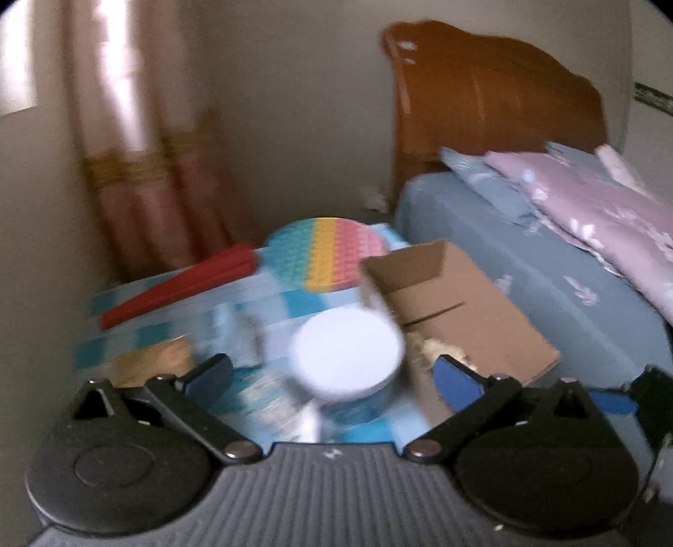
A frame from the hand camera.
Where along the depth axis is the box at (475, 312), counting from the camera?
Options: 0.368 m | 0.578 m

0.368 m

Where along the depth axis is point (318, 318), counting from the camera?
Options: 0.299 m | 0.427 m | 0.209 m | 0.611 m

0.299 m

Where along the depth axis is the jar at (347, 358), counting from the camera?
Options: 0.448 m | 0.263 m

0.263 m

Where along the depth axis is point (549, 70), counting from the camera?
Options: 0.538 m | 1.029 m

1.029 m

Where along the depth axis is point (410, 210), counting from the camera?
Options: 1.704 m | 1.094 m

1.094 m

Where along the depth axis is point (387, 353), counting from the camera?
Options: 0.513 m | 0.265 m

0.265 m

